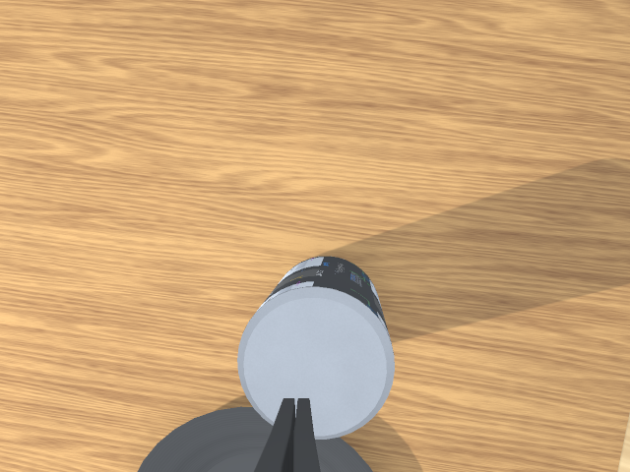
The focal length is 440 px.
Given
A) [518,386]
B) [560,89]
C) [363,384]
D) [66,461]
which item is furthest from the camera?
[66,461]

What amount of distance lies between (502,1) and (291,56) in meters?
0.140

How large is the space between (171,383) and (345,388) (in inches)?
6.97

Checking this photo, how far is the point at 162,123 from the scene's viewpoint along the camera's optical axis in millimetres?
306

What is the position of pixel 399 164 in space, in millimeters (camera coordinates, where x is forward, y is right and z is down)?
(297, 57, -48)

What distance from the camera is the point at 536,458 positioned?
309mm

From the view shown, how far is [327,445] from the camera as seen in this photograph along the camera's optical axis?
0.998 ft

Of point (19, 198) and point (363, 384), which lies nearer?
point (363, 384)

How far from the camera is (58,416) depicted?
1.097ft

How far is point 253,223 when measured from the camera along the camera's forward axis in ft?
1.012

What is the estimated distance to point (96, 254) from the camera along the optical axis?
319 mm

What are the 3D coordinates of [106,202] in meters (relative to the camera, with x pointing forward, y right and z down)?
(0.315, -0.150, -0.024)

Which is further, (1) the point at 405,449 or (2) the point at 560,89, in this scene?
(1) the point at 405,449

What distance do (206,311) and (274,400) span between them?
130 mm

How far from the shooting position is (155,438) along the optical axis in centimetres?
33.0

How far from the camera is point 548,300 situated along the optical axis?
29.8cm

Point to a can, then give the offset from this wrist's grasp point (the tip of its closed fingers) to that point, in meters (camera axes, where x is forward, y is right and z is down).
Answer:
[319, 347], offset (0.040, 0.009, -0.019)

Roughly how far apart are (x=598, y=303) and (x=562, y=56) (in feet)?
0.541
